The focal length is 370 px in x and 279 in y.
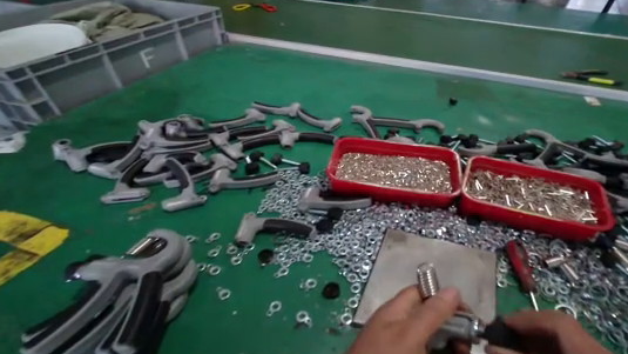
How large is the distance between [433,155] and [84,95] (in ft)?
2.494

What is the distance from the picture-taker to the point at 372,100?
2.673 ft

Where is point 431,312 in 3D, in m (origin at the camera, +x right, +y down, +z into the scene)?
(0.093, 0.136, 0.309)

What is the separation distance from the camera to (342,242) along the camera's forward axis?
1.748 ft

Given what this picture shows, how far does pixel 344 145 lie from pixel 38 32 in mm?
881

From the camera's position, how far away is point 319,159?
66.8 centimetres

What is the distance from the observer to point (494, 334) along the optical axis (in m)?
0.291

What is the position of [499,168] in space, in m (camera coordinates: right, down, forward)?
(0.301, -0.014, 0.563)

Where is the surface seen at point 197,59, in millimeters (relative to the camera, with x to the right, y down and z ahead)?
(-323, -437, 1021)

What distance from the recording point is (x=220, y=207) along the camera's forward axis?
60.9cm

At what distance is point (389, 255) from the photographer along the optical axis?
50.2 centimetres

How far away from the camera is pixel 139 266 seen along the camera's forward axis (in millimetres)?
444

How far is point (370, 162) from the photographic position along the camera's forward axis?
23.96 inches

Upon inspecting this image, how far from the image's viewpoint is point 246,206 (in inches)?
23.92
